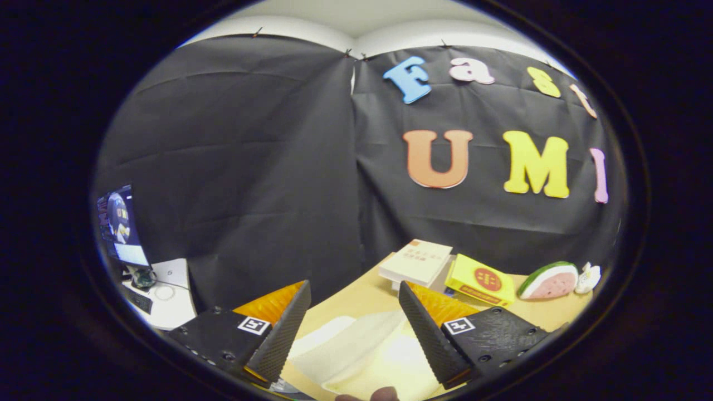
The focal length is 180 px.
The wooden table @ (361, 295) closer than 78 centimeters to the lens?
(A) No
(B) Yes
-> B
Farther one, the yellow book @ (482, 280) or the white book @ (415, 262)?
(A) the yellow book
(B) the white book
-> B
How far is the surface at (386, 101) from me, looking through this camera?
(A) 366.4 centimeters
(B) 178.5 centimeters
(C) 87.0 centimeters
-> C
From this vantage point, how far off is the surface at (497, 236)?
(A) 61.5 centimeters
(B) 38.4 centimeters
-> A
